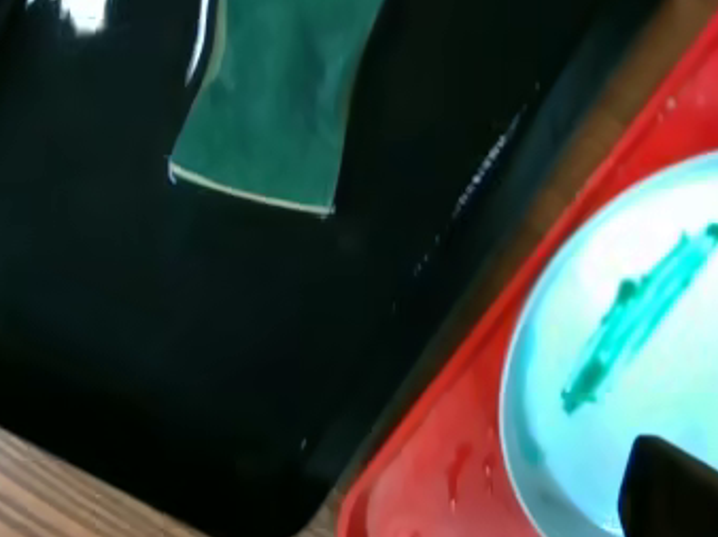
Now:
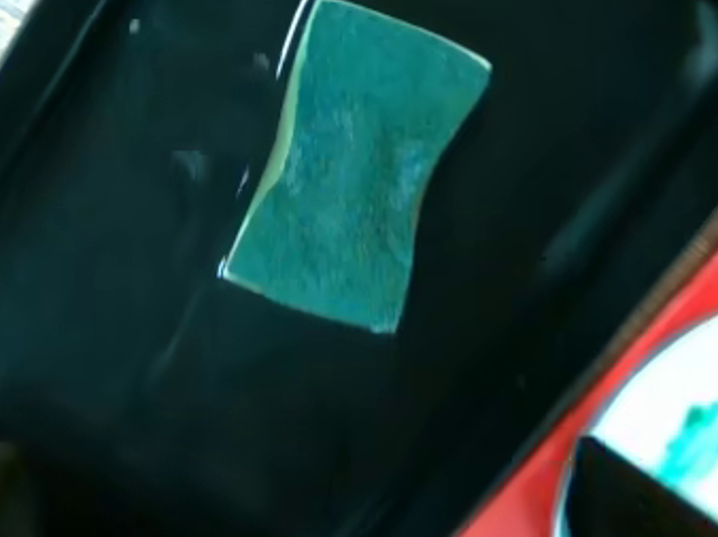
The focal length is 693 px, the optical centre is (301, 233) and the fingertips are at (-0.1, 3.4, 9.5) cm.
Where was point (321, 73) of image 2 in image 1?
out of view
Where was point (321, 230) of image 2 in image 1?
[254, 120]
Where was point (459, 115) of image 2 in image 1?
[374, 5]
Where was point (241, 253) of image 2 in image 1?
[184, 147]
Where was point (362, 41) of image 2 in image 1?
out of view
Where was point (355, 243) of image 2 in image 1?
[286, 130]
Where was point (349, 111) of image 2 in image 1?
[271, 8]
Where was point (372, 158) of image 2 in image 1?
[296, 50]
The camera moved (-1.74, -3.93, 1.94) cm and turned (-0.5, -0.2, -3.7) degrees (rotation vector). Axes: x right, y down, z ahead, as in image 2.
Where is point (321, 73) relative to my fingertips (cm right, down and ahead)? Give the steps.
Same point in image 1: out of view, so can't triangulate
Estimated depth: about 19.4 cm
Right of the camera = (x - centre x) * depth / focal length = (321 - 301) * 19.4 / 693 = 0.6 cm
Down from the camera = (y - centre y) * depth / focal length = (73 - 233) * 19.4 / 693 = -4.5 cm
From the fingertips = (right, down, depth) - fingertips = (0.6, -4.5, 19.4) - (-0.1, 3.4, 9.5) = (0.7, -7.9, 9.9) cm
If I closed now, would that point be between the fingertips? no
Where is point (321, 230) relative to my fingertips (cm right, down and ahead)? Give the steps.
Same point in image 1: (254, 120)
Lens distortion: small
Without the rotation = (254, 120) rotated by (0.5, 0.2, 3.7) degrees = (264, 111)
Shift in y = 111 - 230 = -119 px
Pixels from centre = 111 - 233 = -122 px
Depth = (focal length * move down - pixels from centre * move ahead) / shift = (693 * (-3.93) - (-122) * 1.94) / (-119) = (-2723.49 - (-236.68)) / (-119) = -2486.81 / (-119) = 20.9 cm
Right of the camera = (x - centre x) * depth / focal length = (321 - 301) * 20.9 / 693 = 0.6 cm
Down from the camera = (y - centre y) * depth / focal length = (230 - 233) * 20.9 / 693 = -0.1 cm
From the fingertips = (right, down, depth) - fingertips = (0.6, -0.1, 20.9) - (-0.1, 3.4, 9.5) = (0.7, -3.5, 11.4) cm
If I closed now, would that point be between the fingertips? no
